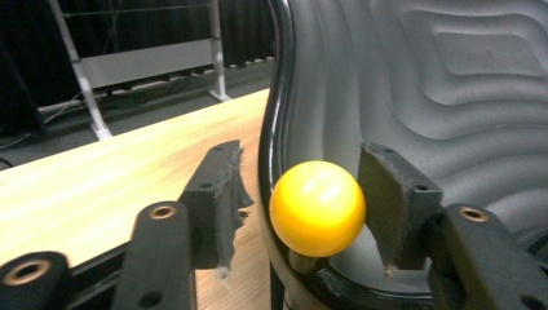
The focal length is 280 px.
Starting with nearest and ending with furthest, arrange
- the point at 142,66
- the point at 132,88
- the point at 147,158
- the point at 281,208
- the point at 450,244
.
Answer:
the point at 450,244, the point at 281,208, the point at 147,158, the point at 142,66, the point at 132,88

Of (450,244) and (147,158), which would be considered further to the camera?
(147,158)

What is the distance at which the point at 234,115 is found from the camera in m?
0.438

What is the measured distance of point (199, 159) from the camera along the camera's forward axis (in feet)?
1.115

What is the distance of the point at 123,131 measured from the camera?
4.997 feet

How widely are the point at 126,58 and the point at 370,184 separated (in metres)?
1.665

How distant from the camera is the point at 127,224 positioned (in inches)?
10.07

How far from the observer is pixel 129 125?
5.182 ft

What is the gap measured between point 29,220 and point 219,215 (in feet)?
0.920

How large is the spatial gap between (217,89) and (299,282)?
189.1 centimetres

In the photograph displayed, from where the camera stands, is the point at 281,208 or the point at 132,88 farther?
the point at 132,88

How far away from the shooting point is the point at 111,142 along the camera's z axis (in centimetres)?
36.6

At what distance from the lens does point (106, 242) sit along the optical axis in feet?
0.786

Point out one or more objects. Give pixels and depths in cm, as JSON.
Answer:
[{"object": "yellow ball", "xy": [317, 208], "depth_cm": 8.2}]

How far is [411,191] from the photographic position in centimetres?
7.1

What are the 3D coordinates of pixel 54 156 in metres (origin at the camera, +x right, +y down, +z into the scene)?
(-0.265, 0.002, 0.336)

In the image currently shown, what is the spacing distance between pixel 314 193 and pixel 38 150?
1.698m

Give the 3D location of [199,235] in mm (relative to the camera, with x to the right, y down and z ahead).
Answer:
(-20, 21, 75)
